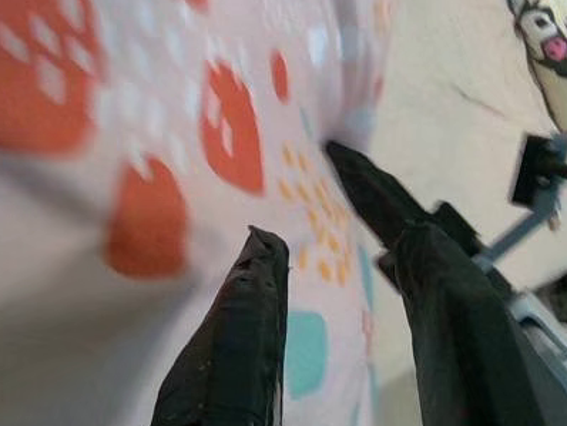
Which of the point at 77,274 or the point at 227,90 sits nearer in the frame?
the point at 77,274

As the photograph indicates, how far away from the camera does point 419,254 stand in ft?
0.32

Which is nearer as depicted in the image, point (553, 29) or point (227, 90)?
point (227, 90)

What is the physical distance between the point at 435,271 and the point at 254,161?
0.09 m

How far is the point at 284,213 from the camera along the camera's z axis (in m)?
0.18

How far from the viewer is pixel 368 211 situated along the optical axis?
0.27 m

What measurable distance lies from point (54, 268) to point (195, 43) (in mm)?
73

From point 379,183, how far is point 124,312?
0.17 meters

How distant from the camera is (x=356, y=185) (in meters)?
0.27

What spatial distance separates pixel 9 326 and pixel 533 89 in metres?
0.98

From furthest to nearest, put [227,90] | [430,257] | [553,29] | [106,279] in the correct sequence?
1. [553,29]
2. [227,90]
3. [106,279]
4. [430,257]

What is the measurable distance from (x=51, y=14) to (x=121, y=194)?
0.04 m

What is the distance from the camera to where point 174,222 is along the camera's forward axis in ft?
0.43

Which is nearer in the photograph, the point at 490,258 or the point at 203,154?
the point at 203,154

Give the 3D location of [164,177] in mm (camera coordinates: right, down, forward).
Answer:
(-27, -8, 131)

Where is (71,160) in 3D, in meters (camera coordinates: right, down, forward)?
(-0.040, -0.010, 0.109)

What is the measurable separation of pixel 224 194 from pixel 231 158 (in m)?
0.01

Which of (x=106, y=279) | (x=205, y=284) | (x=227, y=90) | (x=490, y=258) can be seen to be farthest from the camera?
(x=490, y=258)

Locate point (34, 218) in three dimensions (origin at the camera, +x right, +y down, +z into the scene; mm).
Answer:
(-45, 1, 105)

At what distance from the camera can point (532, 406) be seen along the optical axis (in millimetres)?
66

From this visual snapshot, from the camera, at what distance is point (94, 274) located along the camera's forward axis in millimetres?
114

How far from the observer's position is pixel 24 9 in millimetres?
105

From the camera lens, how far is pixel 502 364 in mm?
70
